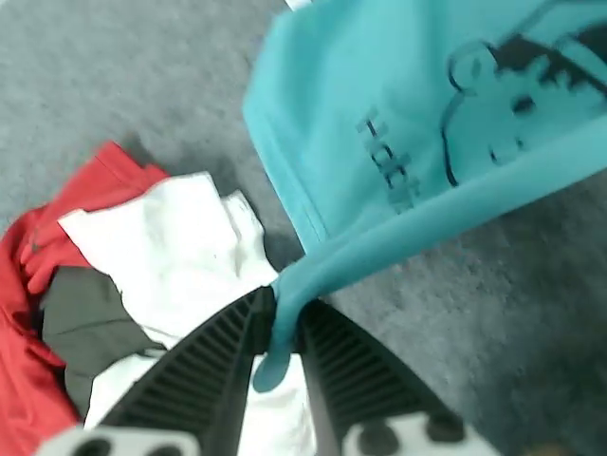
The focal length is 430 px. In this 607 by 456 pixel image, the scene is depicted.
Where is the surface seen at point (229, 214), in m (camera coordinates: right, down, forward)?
(-0.046, -0.009, 0.271)

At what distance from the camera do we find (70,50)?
36.1 centimetres

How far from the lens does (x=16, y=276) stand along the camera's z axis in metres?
0.287

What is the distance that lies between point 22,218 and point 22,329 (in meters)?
0.079

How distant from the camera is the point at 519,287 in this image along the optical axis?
9.12 inches

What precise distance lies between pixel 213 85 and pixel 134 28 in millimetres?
92

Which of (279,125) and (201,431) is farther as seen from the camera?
(279,125)

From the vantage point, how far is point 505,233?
235mm

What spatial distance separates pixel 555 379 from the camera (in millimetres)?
222

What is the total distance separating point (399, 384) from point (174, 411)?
46mm

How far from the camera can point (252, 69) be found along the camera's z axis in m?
0.298

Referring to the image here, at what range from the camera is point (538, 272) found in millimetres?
229

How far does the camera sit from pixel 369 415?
0.083 m

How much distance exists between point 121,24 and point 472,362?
1.153 ft

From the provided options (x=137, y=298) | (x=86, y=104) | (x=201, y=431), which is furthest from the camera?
(x=86, y=104)

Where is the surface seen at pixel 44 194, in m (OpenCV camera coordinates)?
(-0.216, -0.029, 0.360)

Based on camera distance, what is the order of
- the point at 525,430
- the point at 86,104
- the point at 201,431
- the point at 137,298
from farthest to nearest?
the point at 86,104 > the point at 137,298 > the point at 525,430 > the point at 201,431

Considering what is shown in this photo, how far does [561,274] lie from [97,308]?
10.85 inches

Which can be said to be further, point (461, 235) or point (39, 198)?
point (39, 198)

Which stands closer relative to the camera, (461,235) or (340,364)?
(340,364)

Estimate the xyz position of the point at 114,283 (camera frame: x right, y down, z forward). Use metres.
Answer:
(-0.121, 0.035, 0.276)

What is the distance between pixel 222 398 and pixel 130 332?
21.4 centimetres

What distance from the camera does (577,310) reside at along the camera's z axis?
22.1cm
